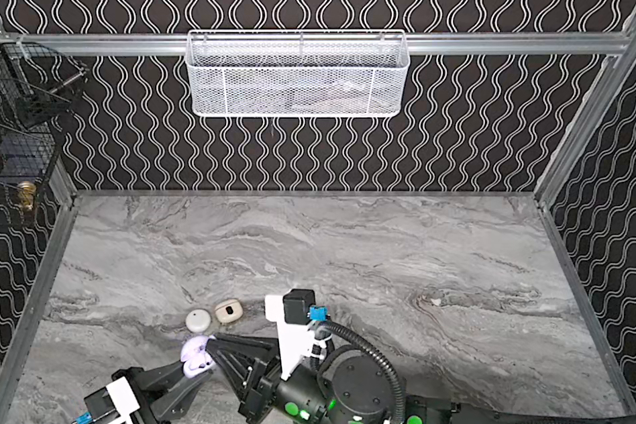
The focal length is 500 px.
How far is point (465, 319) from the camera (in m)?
1.01
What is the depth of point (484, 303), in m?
1.04
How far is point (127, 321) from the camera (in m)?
1.01
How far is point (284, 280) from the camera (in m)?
1.07
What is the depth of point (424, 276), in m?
1.08
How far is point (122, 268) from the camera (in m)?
1.10
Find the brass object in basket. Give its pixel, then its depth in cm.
(26, 188), 83.4 cm
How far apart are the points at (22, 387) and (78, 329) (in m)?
0.14
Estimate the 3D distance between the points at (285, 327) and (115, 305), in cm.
62.1
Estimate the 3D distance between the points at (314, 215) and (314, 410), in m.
0.72
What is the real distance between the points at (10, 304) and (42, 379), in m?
0.20
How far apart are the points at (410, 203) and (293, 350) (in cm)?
78.6
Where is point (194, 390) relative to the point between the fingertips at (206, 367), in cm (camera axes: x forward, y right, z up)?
0.6, -1.6, -2.9
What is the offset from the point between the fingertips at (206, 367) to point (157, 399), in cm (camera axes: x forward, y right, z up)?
-2.8, -5.3, -3.0
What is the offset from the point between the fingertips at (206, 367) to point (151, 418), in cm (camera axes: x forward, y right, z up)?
-3.3, -5.9, -5.0
